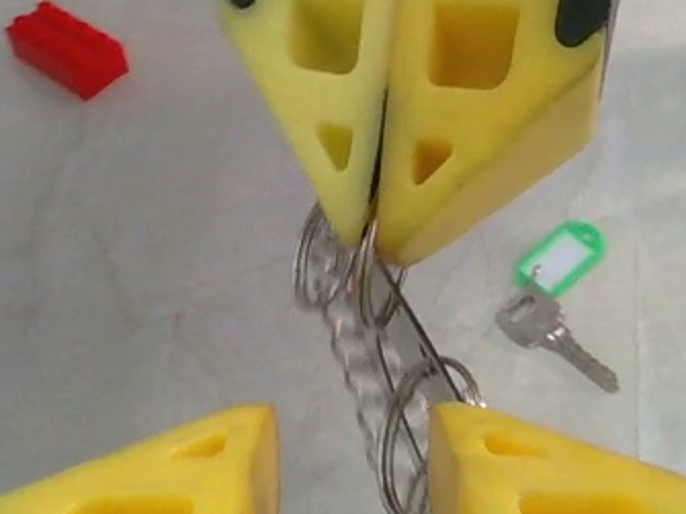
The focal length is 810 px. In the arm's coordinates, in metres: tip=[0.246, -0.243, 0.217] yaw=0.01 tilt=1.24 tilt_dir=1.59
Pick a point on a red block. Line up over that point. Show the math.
Red block: at (56, 41)
Going straight down, the gripper lands: below the picture
Offset right in the picture ≈ -0.160 m
Offset up in the picture ≈ 0.303 m
Picture right, in the arm's axes = (cos(yaw), sin(yaw)) = (cos(0.01), sin(0.01)) = (1.000, 0.010)
Picture up, in the arm's axes = (-sin(yaw), cos(yaw)) = (-0.010, 1.000)
Move = offset right · picture right + offset up · picture up = -0.160 · (1.000, 0.010) + 0.303 · (-0.010, 1.000) = (-0.163, 0.301) m
Target = tip + move = (0.246, -0.243) + (-0.163, 0.301) = (0.083, 0.058) m
Distance to move = √((-0.163)² + 0.301²) = 0.342 m
Lined up before the move (within 0.02 m)? 0.342 ≥ 0.02, so no
